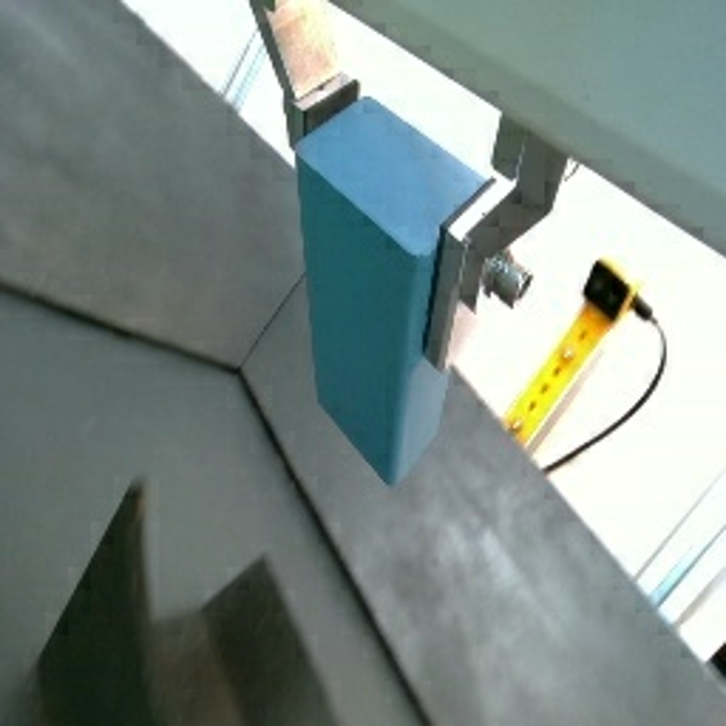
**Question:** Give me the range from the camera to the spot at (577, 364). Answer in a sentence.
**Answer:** That's 47.9 cm.

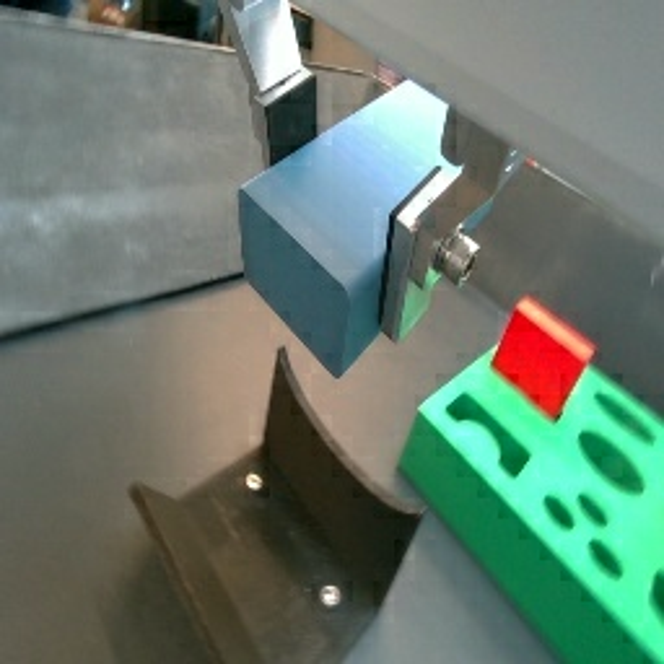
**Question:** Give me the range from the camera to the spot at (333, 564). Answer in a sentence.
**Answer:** That's 25.8 cm.

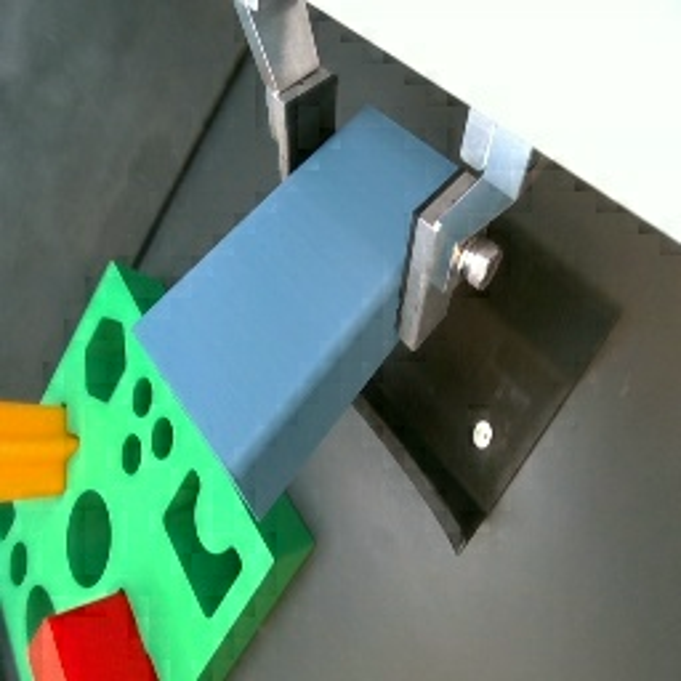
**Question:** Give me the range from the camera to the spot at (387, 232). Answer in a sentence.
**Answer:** That's 13.7 cm.

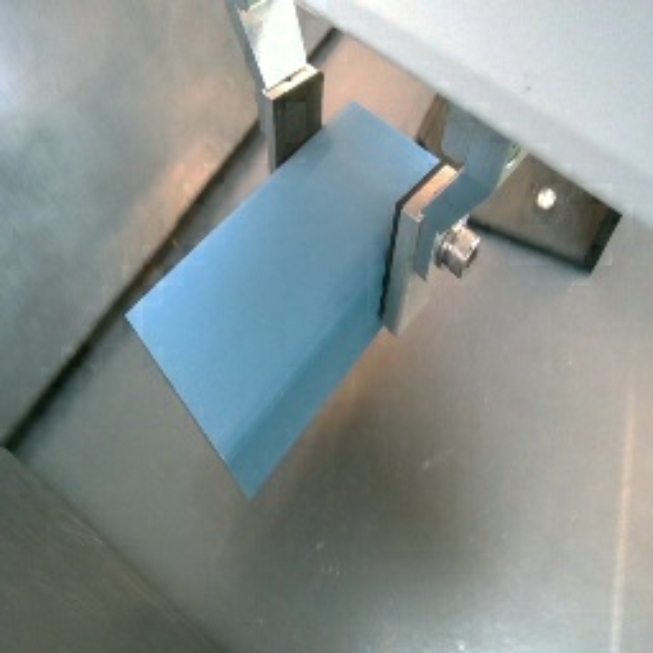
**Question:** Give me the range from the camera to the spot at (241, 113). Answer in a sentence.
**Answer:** That's 28.0 cm.

